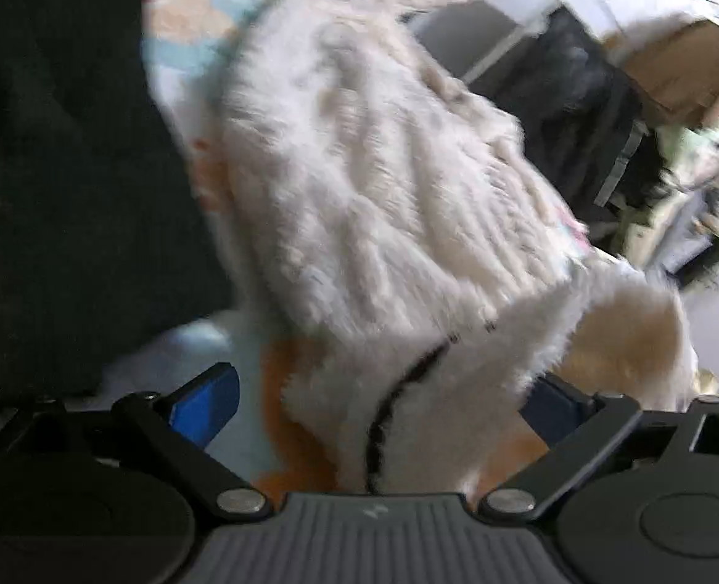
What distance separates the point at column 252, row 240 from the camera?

about 0.216 m

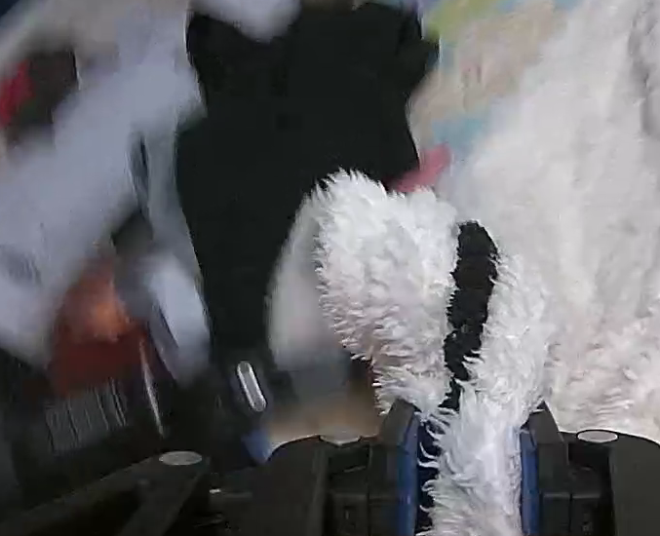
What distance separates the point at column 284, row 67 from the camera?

about 0.543 m

